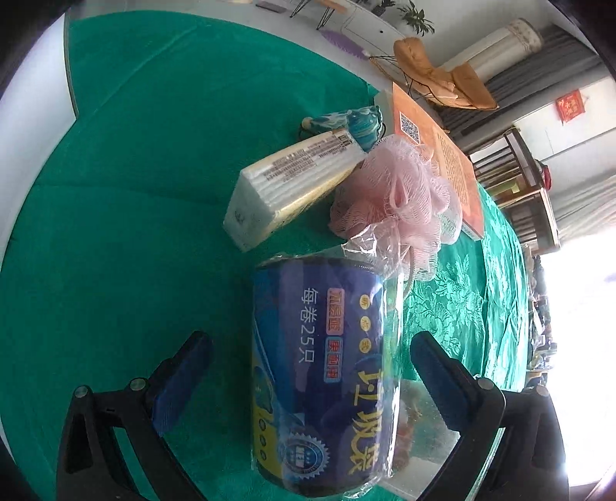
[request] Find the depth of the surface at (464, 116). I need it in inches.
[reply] 65.6 in.
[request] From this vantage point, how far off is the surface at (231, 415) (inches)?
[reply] 4.1 in.
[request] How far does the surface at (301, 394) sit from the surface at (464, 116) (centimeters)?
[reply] 269.3 cm.
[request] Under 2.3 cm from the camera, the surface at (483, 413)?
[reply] No.
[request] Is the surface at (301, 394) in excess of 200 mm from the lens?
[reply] No.
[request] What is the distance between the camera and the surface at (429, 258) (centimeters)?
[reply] 12.9 cm.
